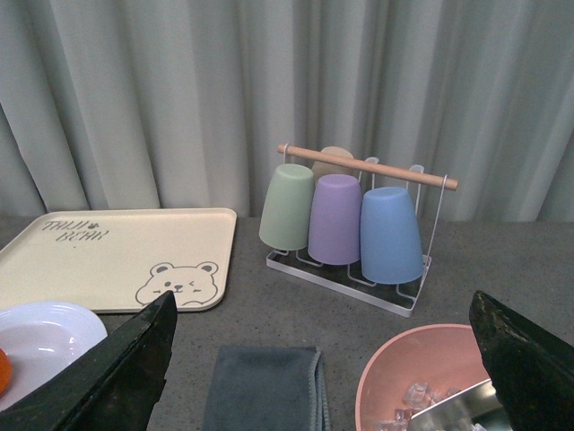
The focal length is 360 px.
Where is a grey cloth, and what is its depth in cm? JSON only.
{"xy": [265, 388], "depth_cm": 37.9}
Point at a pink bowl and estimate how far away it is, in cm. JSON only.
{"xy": [439, 355], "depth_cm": 33.9}
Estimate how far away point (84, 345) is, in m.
0.411
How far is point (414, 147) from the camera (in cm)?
64.7
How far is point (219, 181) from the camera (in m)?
0.686
